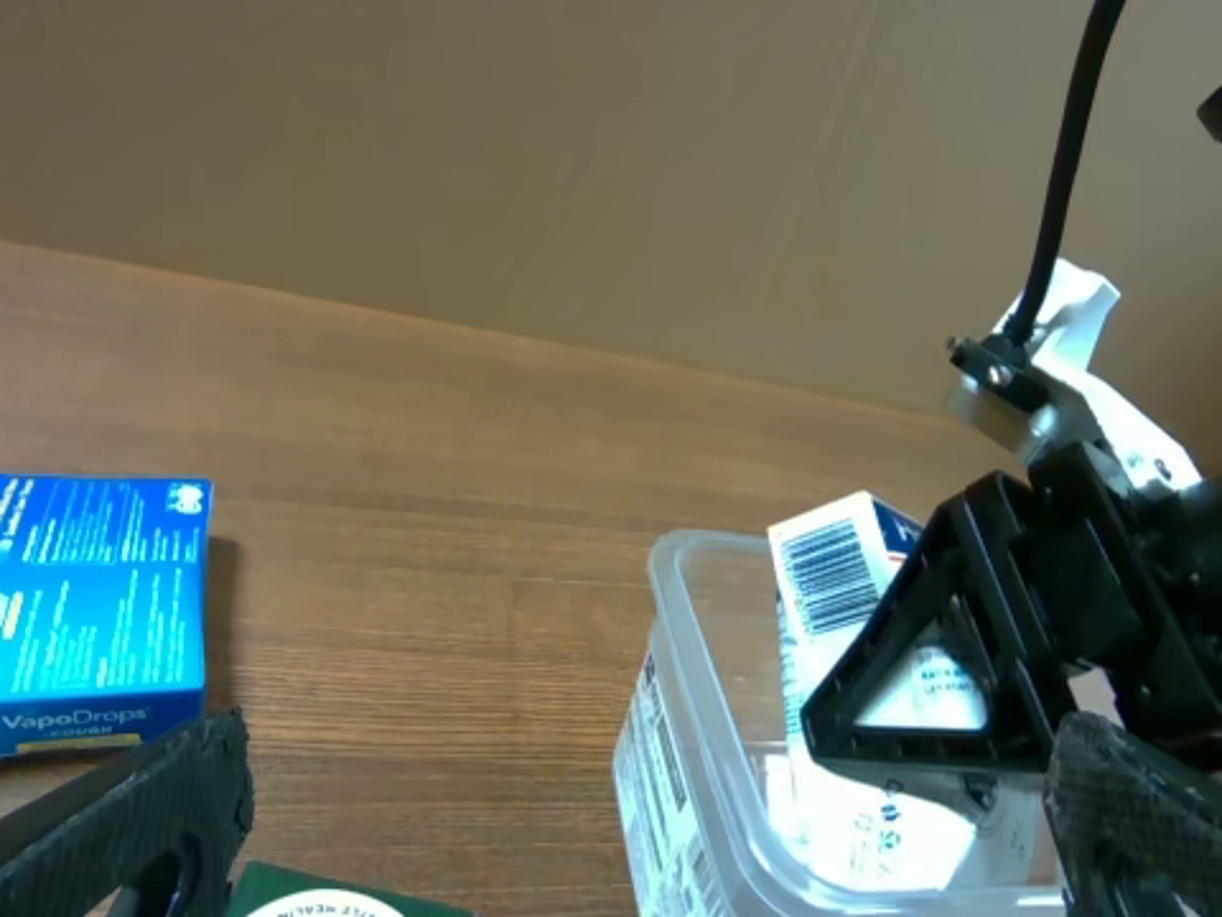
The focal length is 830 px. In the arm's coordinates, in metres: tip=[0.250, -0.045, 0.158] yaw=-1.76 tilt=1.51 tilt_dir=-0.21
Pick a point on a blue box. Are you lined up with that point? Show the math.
Blue box: at (49, 653)
Where the gripper would land if it went straight down: below the picture
Gap right in the picture ≈ -0.146 m
Gap up in the picture ≈ 0.119 m
Picture right, in the arm's axes = (cos(yaw), sin(yaw)) = (cos(-1.76), sin(-1.76)) = (-0.188, -0.982)
Picture up, in the arm's axes = (-sin(yaw), cos(yaw)) = (0.982, -0.188)
Move = gap right × picture right + gap up × picture up = -0.146 × (-0.188, -0.982) + 0.119 × (0.982, -0.188) = (0.144, 0.121) m
Goal = tip + move = (0.250, -0.045) + (0.144, 0.121) = (0.394, 0.076) m
Length of the move = √(0.144² + 0.121²) = 0.188 m
Lined up (within 0.02 m)? 0.188 ≥ 0.02, so no
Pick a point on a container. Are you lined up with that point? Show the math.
Container: at (711, 806)
Where the gripper would land if it went straight down: below the picture
Gap right in the picture ≈ 0.040 m
Gap up in the picture ≈ 0.062 m
Picture right, in the arm's axes = (cos(yaw), sin(yaw)) = (cos(-1.76), sin(-1.76)) = (-0.188, -0.982)
Picture up, in the arm's axes = (-sin(yaw), cos(yaw)) = (0.982, -0.188)
Move = gap right × picture right + gap up × picture up = 0.040 × (-0.188, -0.982) + 0.062 × (0.982, -0.188) = (0.053, -0.051) m
Goal = tip + move = (0.250, -0.045) + (0.053, -0.051) = (0.303, -0.096) m
Length of the move = √(0.053² + (-0.051)²) = 0.074 m
Lined up (within 0.02 m)? 0.074 ≥ 0.02, so no
